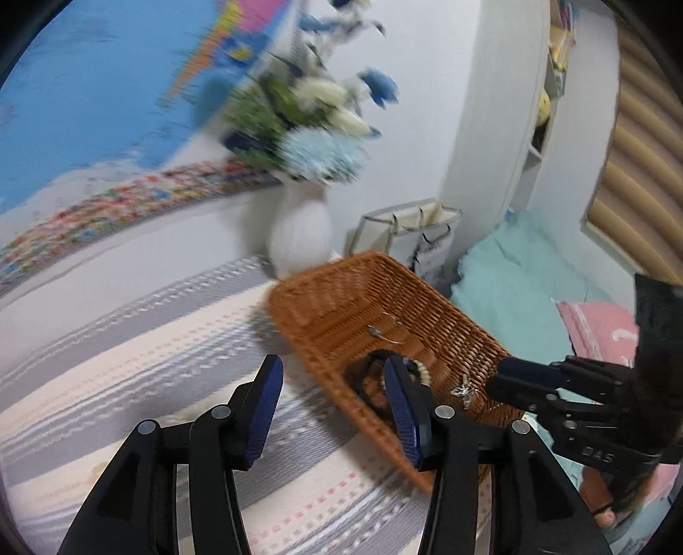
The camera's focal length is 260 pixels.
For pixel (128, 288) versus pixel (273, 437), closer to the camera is pixel (273, 437).
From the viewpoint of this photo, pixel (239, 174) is 325 millimetres away.
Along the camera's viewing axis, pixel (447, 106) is 516 millimetres out.
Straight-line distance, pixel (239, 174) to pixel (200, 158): 65 millimetres.
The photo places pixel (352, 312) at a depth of 352 millimetres.
